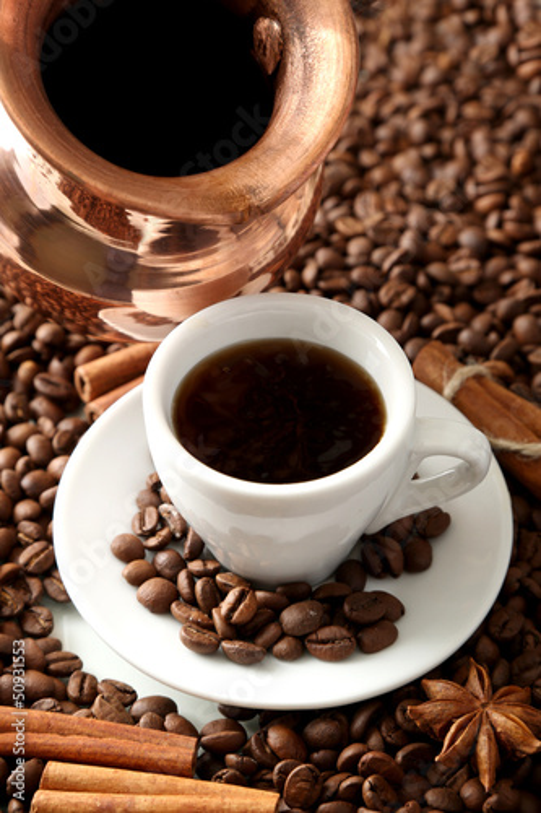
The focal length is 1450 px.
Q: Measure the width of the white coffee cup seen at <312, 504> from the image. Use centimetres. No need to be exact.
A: Approximately 7 centimetres.
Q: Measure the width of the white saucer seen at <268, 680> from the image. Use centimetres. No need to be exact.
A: Approximately 11 centimetres.
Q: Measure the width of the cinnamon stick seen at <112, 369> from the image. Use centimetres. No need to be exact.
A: Approximately 1 centimetre.
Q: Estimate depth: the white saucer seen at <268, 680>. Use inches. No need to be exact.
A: Looks like 14 inches.
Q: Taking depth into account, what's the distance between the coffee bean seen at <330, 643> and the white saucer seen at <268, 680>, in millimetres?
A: I'd say 18 millimetres.
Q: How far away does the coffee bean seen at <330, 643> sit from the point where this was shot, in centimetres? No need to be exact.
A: Maybe 35 centimetres.
